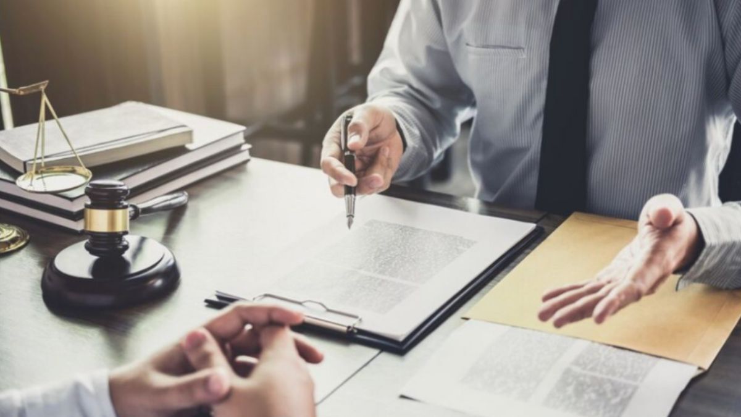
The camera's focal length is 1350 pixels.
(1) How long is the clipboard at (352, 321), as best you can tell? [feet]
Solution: 1.2 feet
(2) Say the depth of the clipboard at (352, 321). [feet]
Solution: 4.6 feet
